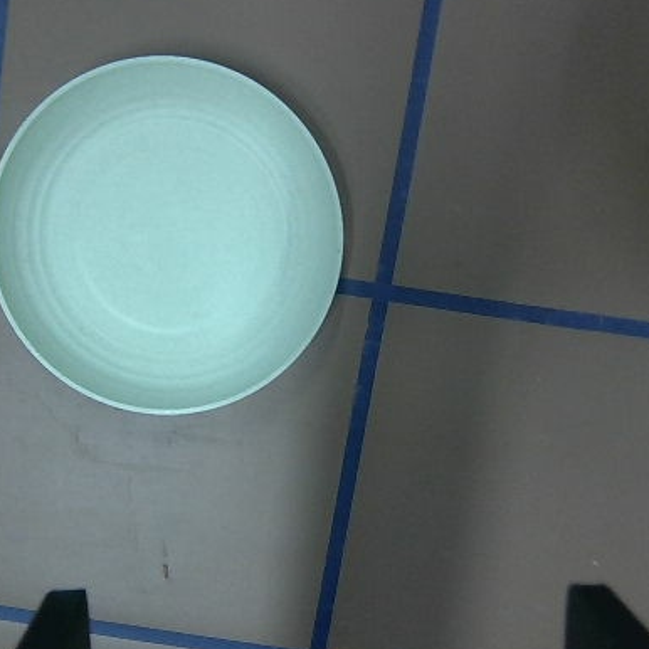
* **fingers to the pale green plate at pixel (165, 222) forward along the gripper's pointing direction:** 0.307 meters.
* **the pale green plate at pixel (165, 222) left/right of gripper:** Left.
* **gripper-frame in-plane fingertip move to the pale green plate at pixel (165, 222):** 0.069 meters left / 0.087 meters up.
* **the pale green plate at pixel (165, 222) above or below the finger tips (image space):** Above.
